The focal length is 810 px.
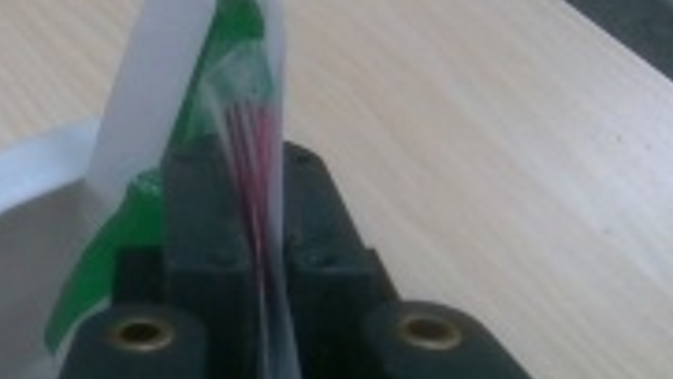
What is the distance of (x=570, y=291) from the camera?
36.9 centimetres

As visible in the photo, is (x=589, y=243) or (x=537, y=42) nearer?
(x=589, y=243)

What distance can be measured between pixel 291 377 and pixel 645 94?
0.414m

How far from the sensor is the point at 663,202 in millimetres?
414

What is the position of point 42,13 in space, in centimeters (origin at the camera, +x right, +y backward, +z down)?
(-14.4, -37.7, -8.7)

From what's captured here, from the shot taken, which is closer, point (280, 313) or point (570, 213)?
point (280, 313)

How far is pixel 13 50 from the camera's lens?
36.0cm

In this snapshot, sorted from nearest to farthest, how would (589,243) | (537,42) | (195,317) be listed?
1. (195,317)
2. (589,243)
3. (537,42)

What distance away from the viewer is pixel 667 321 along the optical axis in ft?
1.230

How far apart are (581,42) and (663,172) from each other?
85 mm

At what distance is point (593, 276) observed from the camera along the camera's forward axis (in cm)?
37.8

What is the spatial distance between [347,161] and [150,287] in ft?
0.966

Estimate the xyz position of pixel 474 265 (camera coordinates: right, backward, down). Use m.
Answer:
(0.055, -0.363, 0.031)

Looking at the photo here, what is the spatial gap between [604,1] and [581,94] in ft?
3.958

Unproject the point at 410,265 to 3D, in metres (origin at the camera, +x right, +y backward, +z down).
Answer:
(0.029, -0.354, 0.031)

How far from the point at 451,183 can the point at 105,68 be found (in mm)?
168

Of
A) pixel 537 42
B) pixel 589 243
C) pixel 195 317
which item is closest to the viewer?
pixel 195 317

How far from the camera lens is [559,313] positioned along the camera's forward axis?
1.184 ft

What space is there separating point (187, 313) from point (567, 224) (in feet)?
1.087

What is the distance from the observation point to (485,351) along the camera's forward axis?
0.073 meters

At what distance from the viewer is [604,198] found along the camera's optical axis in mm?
405

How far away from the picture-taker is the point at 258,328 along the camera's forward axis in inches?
3.23

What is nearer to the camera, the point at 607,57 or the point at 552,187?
the point at 552,187
